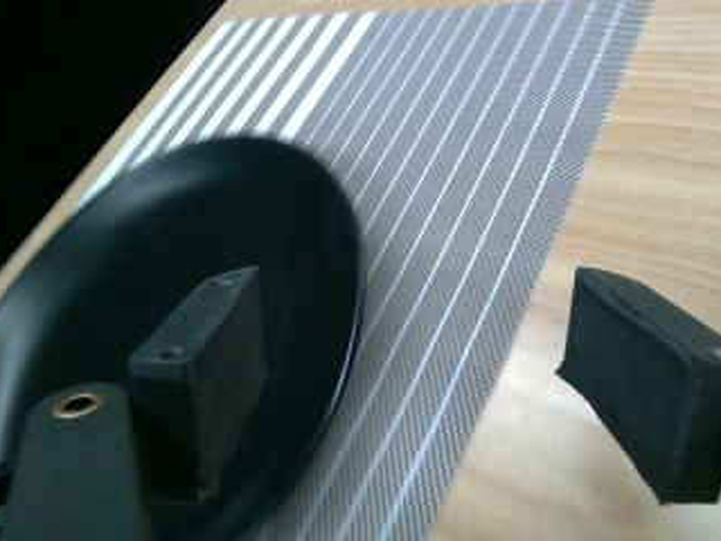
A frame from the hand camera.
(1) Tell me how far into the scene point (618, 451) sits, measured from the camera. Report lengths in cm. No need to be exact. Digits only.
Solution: 13
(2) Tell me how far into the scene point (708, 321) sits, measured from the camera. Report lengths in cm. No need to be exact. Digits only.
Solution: 14
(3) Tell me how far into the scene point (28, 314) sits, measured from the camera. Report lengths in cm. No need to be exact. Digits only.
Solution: 25
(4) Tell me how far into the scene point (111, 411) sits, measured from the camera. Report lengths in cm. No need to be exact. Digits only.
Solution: 6
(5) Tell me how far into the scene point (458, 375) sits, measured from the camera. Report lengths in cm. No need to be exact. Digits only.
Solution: 16
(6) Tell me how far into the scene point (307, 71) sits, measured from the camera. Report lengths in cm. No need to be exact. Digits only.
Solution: 30
